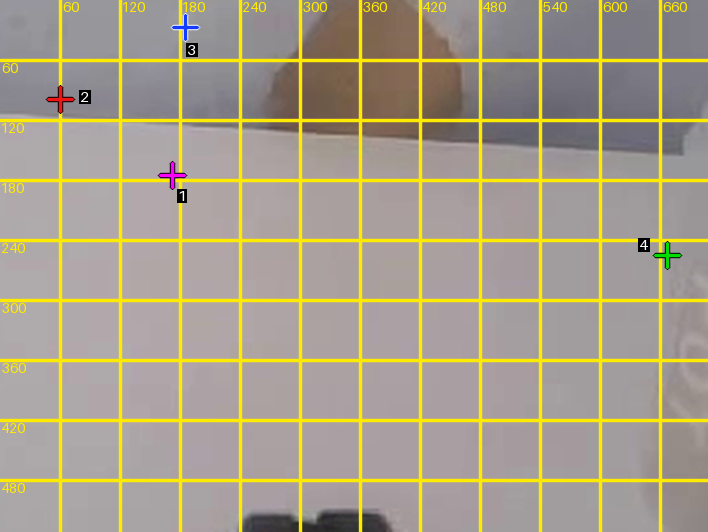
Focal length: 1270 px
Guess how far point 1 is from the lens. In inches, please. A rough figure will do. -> 26 in.
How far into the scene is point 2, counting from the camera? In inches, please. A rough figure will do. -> 31 in.
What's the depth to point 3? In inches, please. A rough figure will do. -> 30 in.
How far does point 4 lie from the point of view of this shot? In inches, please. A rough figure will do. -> 24 in.
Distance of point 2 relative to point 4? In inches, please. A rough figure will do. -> 15 in.
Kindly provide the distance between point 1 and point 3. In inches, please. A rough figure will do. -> 5 in.
